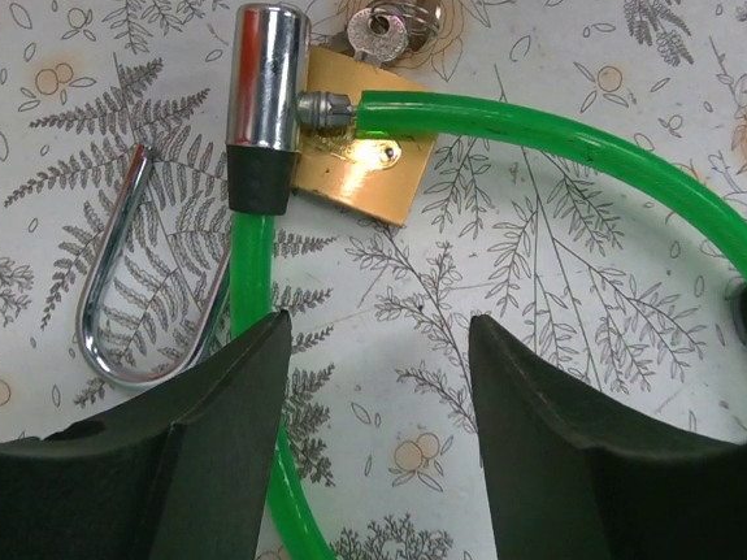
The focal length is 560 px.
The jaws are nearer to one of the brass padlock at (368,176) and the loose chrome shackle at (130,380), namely the brass padlock.
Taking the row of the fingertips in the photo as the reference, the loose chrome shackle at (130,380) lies below it.
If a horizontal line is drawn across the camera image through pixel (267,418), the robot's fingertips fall above it.
